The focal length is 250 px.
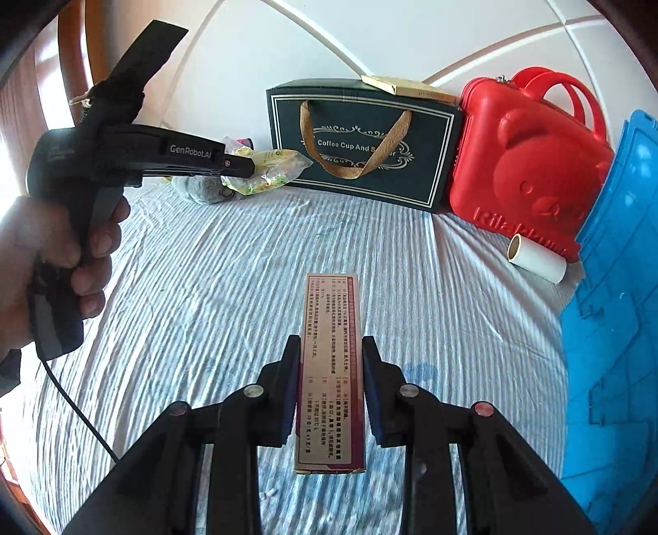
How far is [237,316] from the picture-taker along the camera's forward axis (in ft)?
0.90

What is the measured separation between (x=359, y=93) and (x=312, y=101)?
2.72 inches

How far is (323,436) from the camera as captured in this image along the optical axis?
0.284 feet

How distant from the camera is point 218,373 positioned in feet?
0.76

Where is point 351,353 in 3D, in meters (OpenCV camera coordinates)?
(0.010, 0.033, 0.109)

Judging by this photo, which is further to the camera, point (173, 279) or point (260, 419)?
point (173, 279)

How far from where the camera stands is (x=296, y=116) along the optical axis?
12.65 inches

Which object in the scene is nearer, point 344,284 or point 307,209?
point 344,284

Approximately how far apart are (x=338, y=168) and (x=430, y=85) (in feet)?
0.78

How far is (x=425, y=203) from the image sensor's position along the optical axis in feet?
1.23

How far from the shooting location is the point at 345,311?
0.12 m

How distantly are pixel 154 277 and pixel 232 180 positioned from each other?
0.719 ft

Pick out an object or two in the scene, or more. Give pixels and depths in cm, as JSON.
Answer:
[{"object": "striped sheet", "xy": [206, 309], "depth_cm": 27.9}]

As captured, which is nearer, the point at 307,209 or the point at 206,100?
the point at 307,209

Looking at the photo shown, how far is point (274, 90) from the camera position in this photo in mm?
296

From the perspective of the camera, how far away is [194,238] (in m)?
0.36

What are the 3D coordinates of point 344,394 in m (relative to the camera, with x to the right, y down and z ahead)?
(0.007, 0.048, 0.098)

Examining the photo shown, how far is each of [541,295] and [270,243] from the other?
1.360ft
